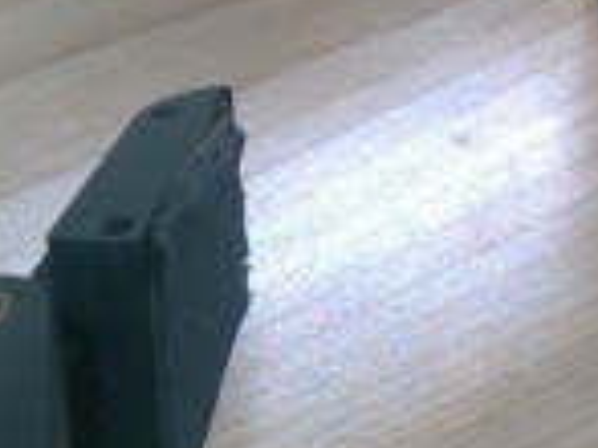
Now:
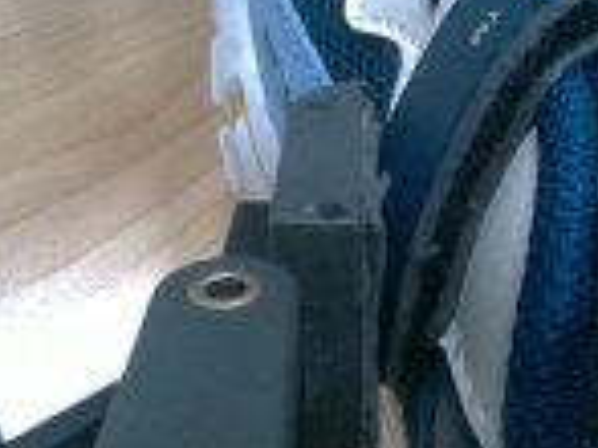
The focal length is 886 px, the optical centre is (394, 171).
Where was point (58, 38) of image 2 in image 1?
out of view
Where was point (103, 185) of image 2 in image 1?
out of view
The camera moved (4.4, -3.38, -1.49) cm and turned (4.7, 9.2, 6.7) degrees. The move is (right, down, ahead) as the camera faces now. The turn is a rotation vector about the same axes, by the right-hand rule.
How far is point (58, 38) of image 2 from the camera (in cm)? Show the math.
Same point in image 1: out of view, so can't triangulate
Depth by eye ≈ 21.0 cm
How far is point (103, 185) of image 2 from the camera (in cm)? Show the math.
Same point in image 1: out of view, so can't triangulate
Depth by eye ≈ 19.4 cm
